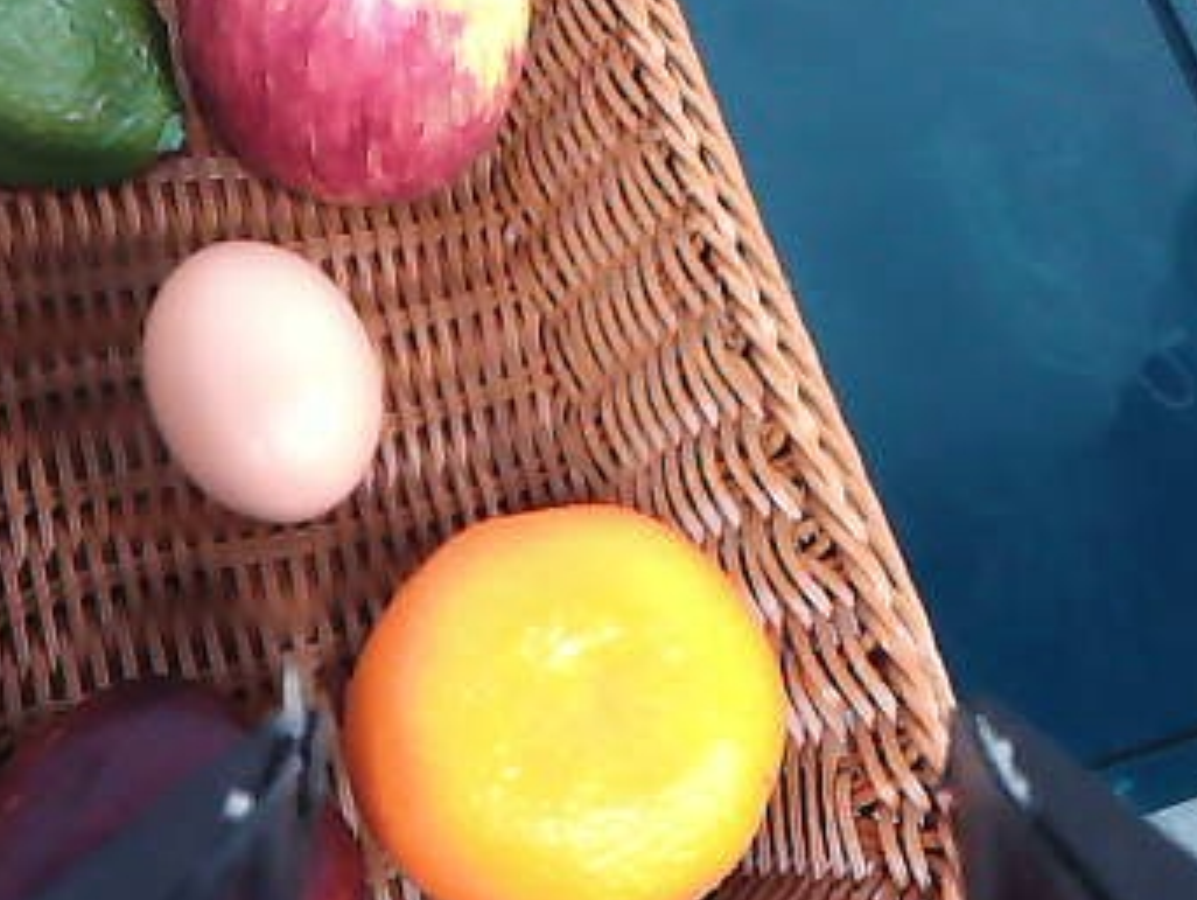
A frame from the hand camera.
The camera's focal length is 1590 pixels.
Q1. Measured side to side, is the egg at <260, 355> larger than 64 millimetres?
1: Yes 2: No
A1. 2

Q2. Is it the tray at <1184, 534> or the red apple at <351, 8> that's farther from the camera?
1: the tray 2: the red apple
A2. 1

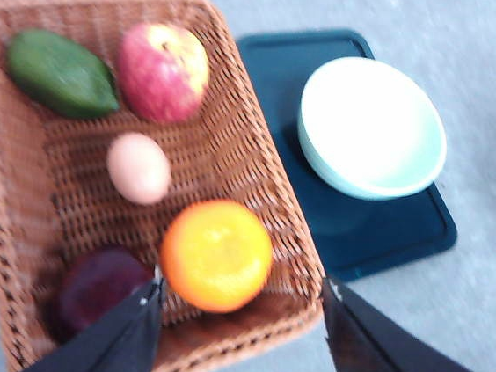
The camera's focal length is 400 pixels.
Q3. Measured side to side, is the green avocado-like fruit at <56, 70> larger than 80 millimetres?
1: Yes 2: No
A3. 2

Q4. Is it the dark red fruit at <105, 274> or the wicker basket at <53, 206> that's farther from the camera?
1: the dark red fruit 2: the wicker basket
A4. 2

